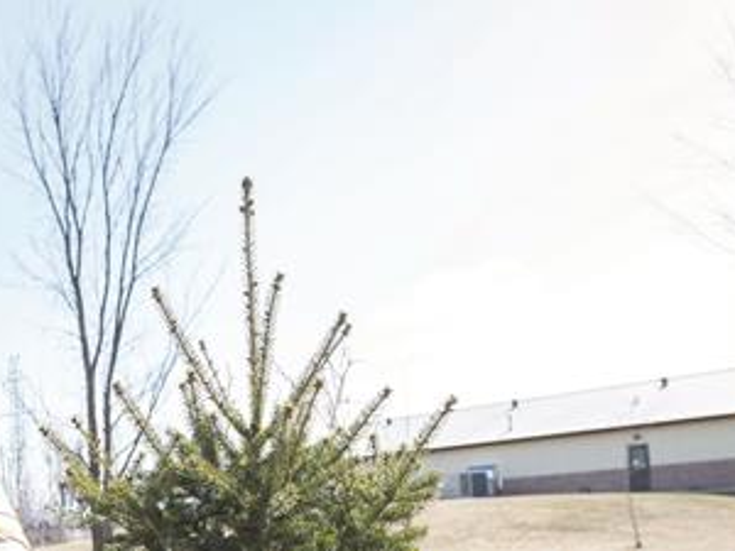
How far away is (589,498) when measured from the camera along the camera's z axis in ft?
121

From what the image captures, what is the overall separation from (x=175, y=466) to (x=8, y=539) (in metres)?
2.60

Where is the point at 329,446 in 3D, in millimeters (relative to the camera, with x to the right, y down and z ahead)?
(-176, 736, 5231)

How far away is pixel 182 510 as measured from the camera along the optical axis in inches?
189

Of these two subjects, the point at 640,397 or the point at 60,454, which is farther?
the point at 640,397

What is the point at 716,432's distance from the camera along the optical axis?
48.4 meters

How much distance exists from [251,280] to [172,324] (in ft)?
1.26

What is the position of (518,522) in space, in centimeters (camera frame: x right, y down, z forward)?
(360, 619, 3138)

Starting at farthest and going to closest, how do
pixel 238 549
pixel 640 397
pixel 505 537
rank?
pixel 640 397, pixel 505 537, pixel 238 549

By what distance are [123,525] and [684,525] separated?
1112 inches

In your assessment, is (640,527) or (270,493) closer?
(270,493)

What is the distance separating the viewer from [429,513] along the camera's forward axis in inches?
1325

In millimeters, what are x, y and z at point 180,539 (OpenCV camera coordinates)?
(-743, 1047, 4711)

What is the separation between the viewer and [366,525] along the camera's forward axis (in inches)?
202

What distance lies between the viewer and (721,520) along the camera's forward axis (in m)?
32.7

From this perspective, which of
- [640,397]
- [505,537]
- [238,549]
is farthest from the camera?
[640,397]

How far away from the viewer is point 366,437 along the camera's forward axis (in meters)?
5.79

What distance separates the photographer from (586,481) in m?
50.7

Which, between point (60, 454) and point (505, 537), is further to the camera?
point (505, 537)

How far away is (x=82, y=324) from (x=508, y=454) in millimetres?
44191

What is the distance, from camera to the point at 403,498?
5.43 meters

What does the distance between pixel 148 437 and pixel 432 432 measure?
1.63 meters

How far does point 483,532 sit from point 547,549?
3.67 meters
